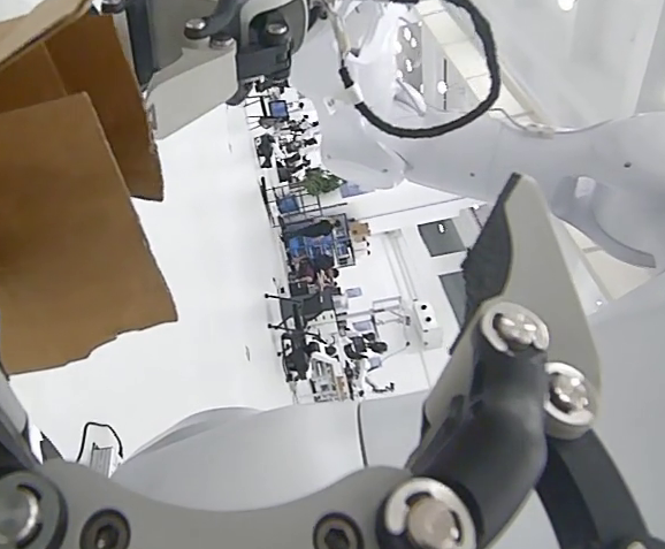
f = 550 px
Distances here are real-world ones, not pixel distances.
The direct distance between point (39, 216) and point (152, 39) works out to 14.6 centimeters.
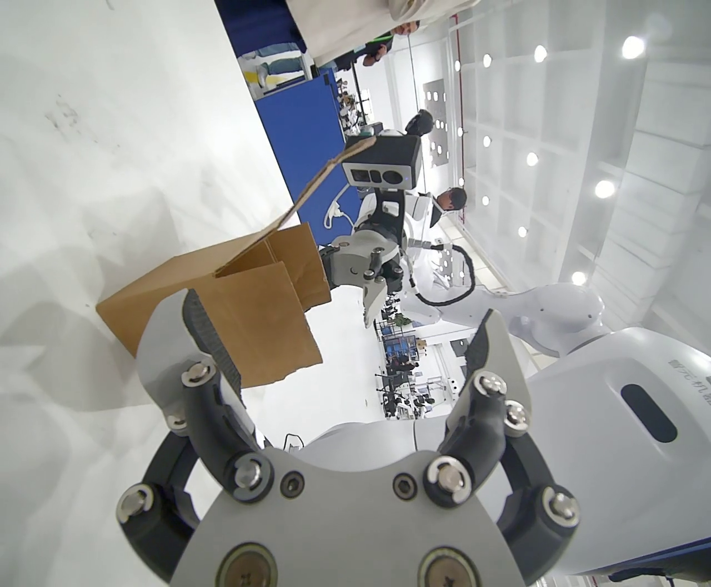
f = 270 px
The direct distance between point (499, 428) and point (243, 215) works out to 36.0 centimeters.
